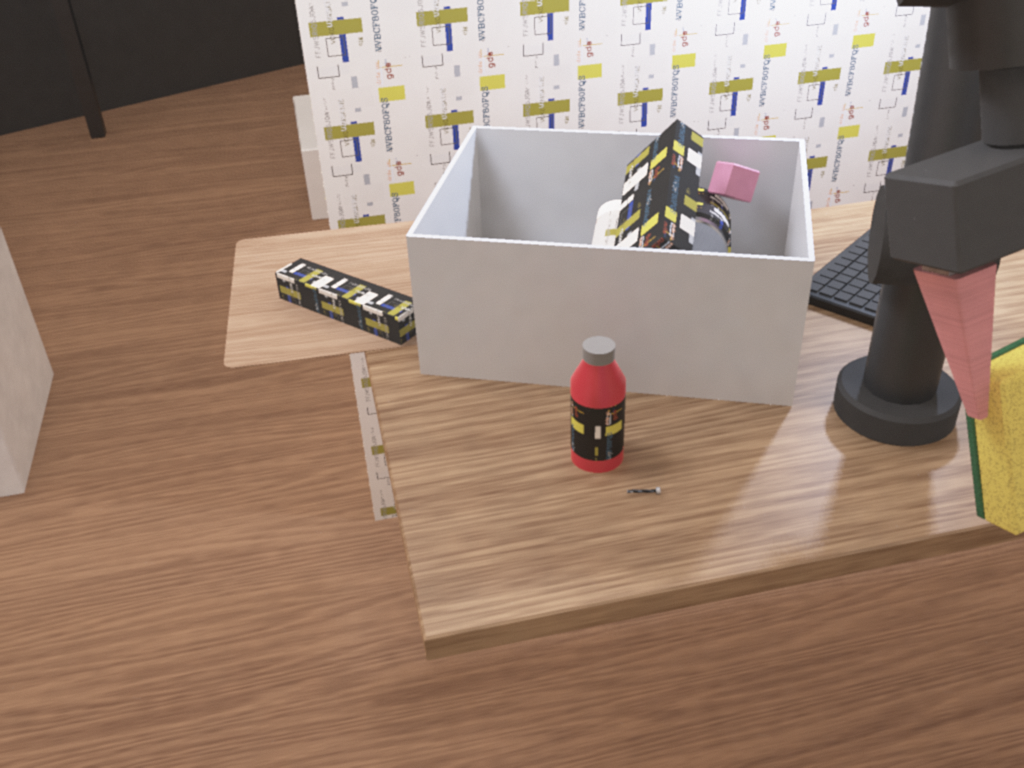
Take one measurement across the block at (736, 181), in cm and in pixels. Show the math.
Physical size ≈ 4.9 cm
Edges: (713, 175), (754, 187)
Size in pixels = √((754 − 713)² + (187 − 175)²) = 43 px
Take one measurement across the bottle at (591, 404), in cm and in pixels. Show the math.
Physical size ≈ 4.9 cm
Edges: (571, 404), (624, 404)
Size in pixels = 624 − 571 = 53 px
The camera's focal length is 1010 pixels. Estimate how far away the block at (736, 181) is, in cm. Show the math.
Depth = focal length × physical size ÷ size in pixels = 1010 × 4.9 ÷ 43 = 115.1 cm
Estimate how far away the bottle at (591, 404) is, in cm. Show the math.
Depth = focal length × physical size ÷ size in pixels = 1010 × 4.9 ÷ 53 = 93.4 cm
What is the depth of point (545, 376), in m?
1.093
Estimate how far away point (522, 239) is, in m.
1.338
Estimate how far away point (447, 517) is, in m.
0.935
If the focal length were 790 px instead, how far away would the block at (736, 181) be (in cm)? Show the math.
Depth = focal length × physical size ÷ size in pixels = 790 × 4.9 ÷ 43 = 90.0 cm
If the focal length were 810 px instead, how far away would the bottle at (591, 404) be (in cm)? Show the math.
Depth = focal length × physical size ÷ size in pixels = 810 × 4.9 ÷ 53 = 74.9 cm
